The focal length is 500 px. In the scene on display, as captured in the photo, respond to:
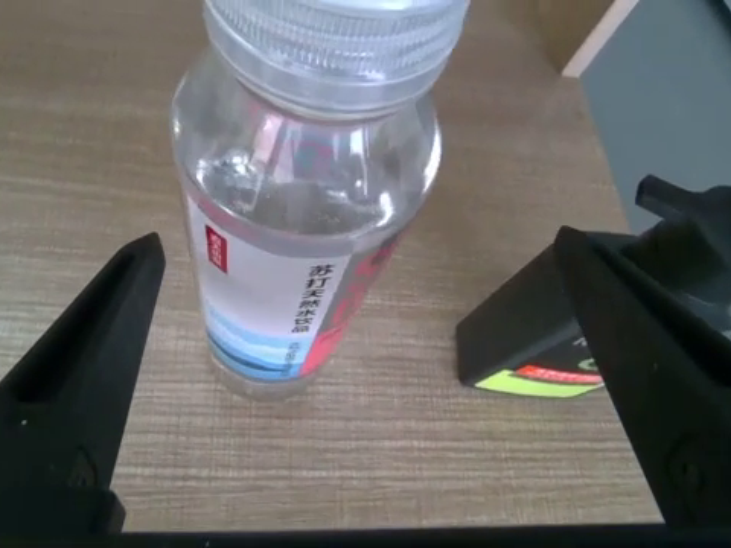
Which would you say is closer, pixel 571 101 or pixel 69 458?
pixel 69 458

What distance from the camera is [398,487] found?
227 millimetres

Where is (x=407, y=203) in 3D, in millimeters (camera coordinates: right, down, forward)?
(9, -15, 108)

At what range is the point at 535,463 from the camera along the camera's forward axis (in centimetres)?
25.1

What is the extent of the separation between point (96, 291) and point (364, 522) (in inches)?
6.74

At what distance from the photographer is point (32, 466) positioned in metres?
0.062

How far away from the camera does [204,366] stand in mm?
229

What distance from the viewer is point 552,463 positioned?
253 mm

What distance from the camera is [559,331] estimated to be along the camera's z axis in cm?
18.5

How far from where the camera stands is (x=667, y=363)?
8.7cm

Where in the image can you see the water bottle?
[305,213]

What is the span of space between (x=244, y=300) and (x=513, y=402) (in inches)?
7.24

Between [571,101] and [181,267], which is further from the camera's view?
[571,101]

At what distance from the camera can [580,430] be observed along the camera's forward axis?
0.266m

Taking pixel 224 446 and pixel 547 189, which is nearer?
pixel 224 446

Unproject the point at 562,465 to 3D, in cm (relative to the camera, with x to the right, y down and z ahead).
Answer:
(9.7, 9.5, 25.5)

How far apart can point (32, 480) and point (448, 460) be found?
20.6 cm
